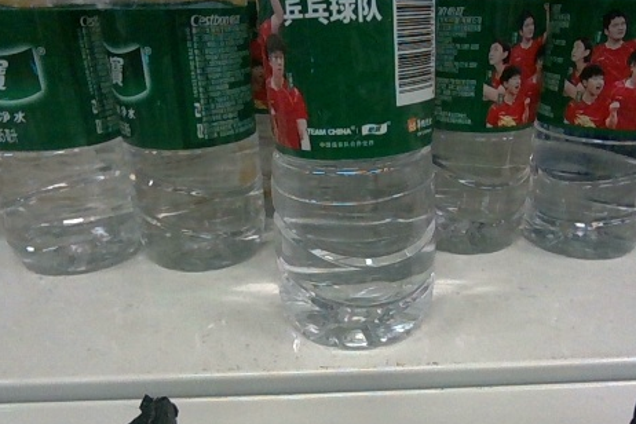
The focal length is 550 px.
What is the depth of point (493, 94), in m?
0.23
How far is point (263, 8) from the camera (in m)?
0.16
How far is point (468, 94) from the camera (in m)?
0.24
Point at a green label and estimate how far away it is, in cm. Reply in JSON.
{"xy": [346, 32], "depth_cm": 14.8}
